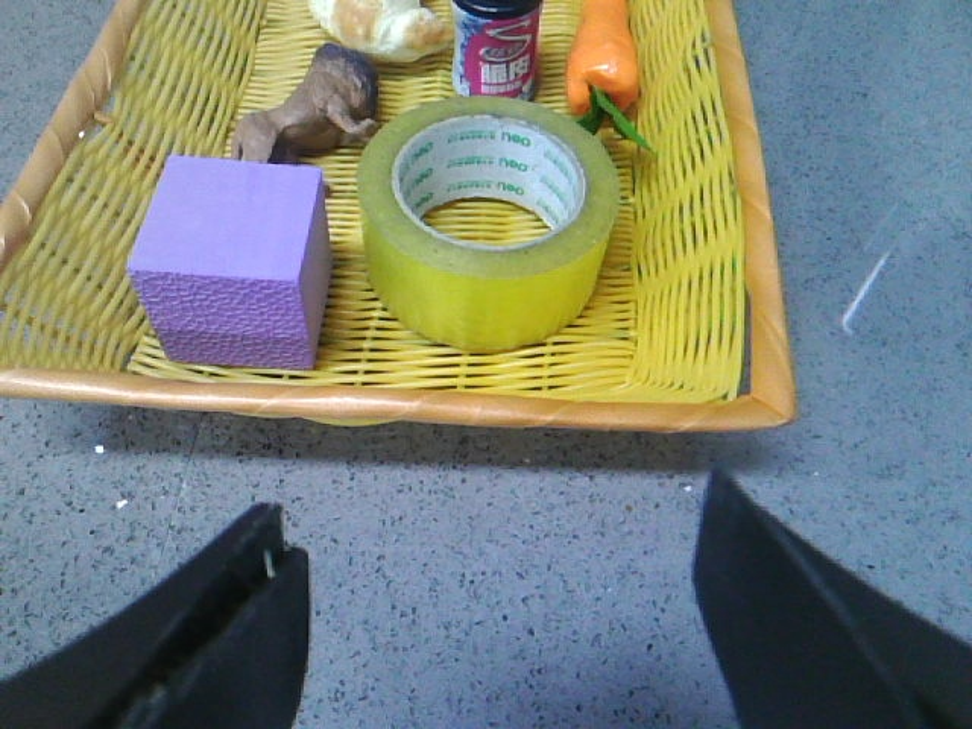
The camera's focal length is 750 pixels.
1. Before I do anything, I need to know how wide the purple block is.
Around 3.1 in across.
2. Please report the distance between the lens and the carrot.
About 15.1 in from the camera.
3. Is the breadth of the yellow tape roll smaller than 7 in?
yes
